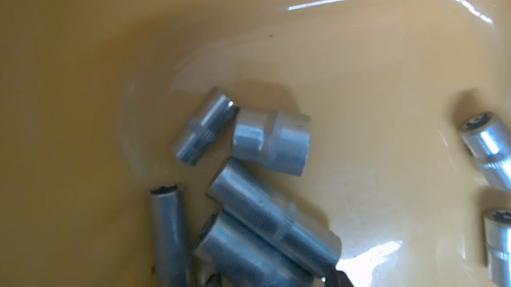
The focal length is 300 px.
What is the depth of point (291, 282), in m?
0.093
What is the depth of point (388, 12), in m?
0.099
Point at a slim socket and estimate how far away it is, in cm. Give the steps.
Location: (257, 206)
Edge pixels: (217, 174), (335, 264)
Span in pixels = sqrt((335 - 217)^2 + (264 - 174)^2) = 148 px
Physical span: about 4.6 cm
Distance from the camera = focal length * physical span / span in pixels = 300 * 4.6 / 148 = 9.3 cm
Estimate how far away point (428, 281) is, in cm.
11.7
